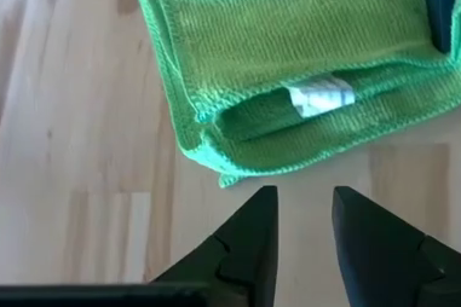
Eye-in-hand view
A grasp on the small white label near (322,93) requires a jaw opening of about 13 millimetres.
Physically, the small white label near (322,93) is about 21 millimetres in length.
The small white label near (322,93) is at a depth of 139 millimetres.
